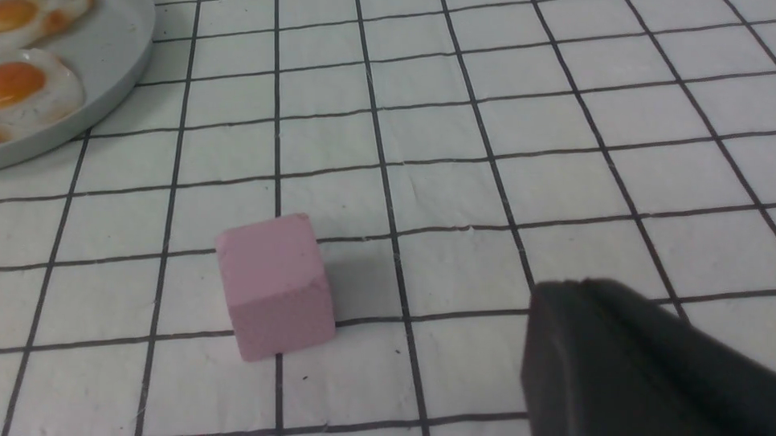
### From the middle of the image, which direction, left or right, should a sideways sweep go so that it reaches the border having never met the pink block at pixel (267, 252)?
right

### If every pixel's y were replaced by height minus y, which side would the pink block at pixel (267, 252) land on, right or left?
left

